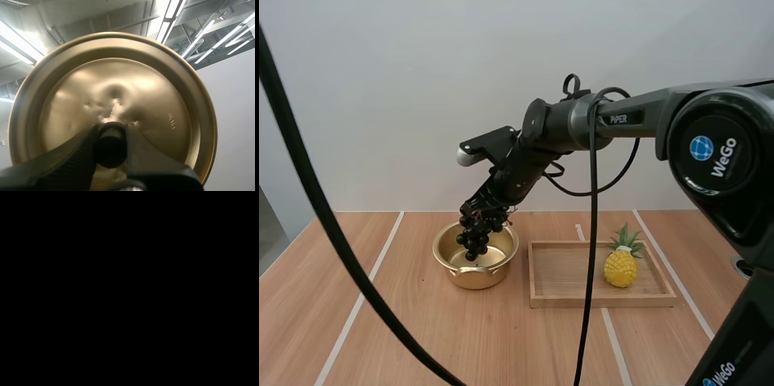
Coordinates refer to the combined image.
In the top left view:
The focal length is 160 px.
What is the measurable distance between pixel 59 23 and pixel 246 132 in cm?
204.8

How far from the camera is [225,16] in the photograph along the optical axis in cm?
313.0

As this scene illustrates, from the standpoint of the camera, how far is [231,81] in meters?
0.580

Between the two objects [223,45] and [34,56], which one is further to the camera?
[223,45]

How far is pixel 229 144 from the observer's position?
1.759ft

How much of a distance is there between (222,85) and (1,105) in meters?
3.956

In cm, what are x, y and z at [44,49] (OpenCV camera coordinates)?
(-120.1, -64.7, 215.8)

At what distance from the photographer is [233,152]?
0.531 metres

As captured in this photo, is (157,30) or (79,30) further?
(157,30)

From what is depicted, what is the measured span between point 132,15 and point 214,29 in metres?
3.113

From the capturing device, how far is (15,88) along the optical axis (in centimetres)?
322.4

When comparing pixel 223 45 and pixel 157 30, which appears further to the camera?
pixel 223 45

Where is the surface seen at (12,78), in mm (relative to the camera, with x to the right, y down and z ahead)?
(-1948, -267, 2536)

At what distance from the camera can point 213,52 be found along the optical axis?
5.134 m

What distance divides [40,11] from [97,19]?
0.625 metres

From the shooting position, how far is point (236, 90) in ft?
1.883

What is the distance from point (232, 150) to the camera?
53.3 centimetres
